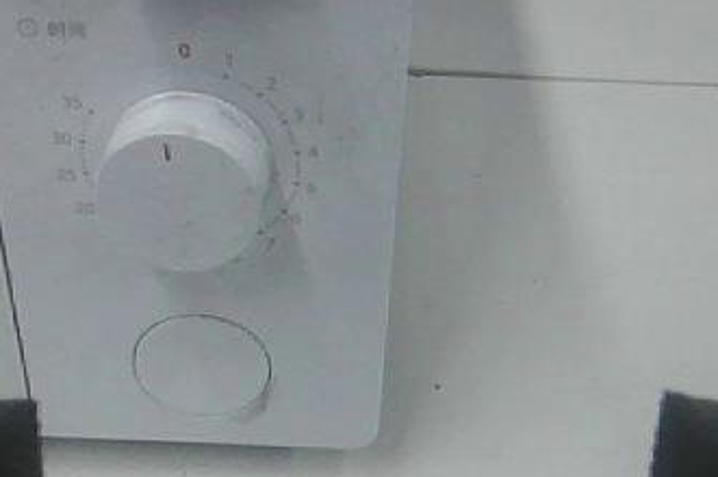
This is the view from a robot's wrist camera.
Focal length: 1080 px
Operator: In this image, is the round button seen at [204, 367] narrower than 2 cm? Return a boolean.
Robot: False
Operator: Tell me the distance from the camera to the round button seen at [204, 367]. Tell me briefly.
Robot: Approximately 27.7 cm.
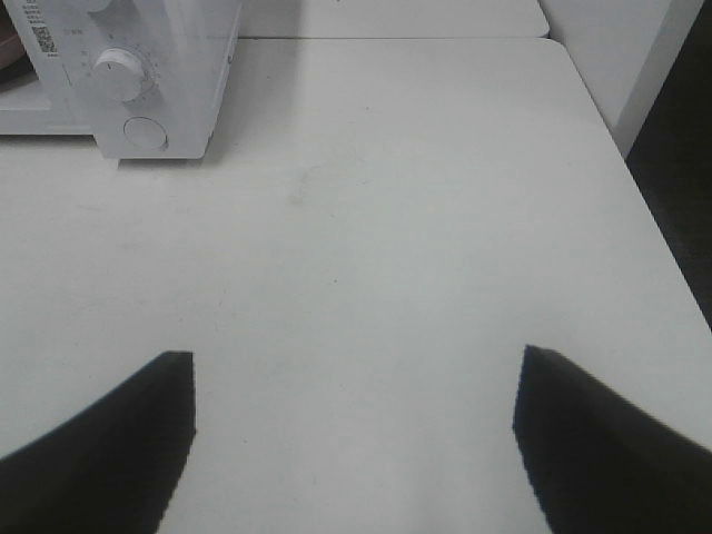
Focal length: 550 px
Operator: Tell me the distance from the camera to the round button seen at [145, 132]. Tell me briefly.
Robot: Approximately 48.9 cm.
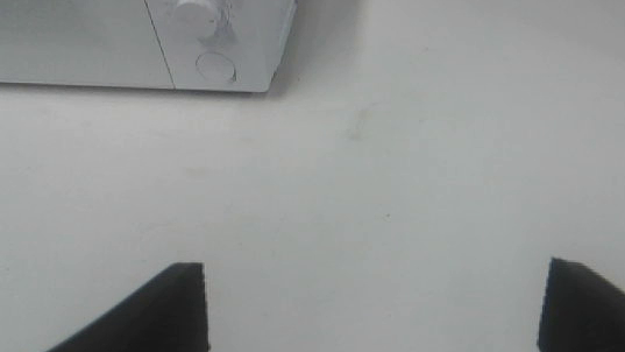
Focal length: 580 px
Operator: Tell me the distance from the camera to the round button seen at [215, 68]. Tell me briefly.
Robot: Approximately 54.0 cm.
